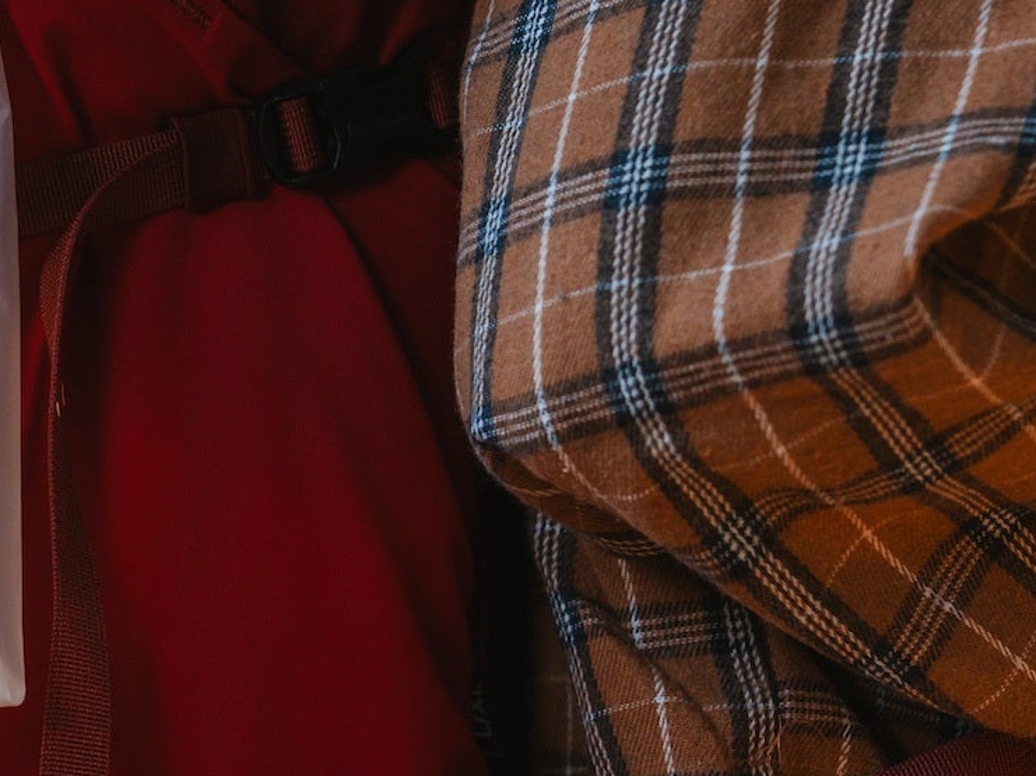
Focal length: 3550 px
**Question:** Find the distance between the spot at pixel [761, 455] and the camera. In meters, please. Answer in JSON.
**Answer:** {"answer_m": 0.768}

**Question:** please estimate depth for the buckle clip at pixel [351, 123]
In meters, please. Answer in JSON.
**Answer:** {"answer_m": 0.855}

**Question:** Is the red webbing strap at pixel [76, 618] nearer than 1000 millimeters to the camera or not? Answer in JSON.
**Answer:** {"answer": true}

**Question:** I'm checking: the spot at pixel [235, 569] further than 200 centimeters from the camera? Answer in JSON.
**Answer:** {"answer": false}

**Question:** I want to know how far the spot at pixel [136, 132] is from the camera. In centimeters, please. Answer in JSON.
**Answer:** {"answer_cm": 85.1}

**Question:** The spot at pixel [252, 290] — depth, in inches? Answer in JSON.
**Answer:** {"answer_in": 33.3}

